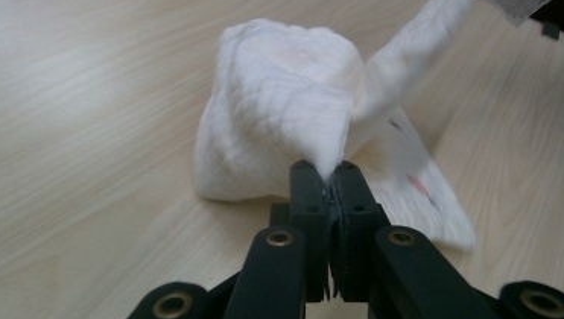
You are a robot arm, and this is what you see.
(1) Which of point (400, 18) or point (87, 110) is the shorter distance from the camera? Answer in a sentence.
Solution: I'd say point (87, 110).
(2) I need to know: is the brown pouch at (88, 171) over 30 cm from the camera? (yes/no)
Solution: I don't see the brown pouch anywhere in the frame.
(3) What's the distance between point (323, 173) and the bunched cloth at (280, 111)? Tell me briefly.
Solution: Around 2.8 cm, point to point.
(4) Can you measure point (367, 290) to point (167, 67)? Answer in a sentence.
Solution: I'd say 24.2 cm.
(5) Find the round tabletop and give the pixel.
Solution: I don't see the round tabletop anywhere in the frame.
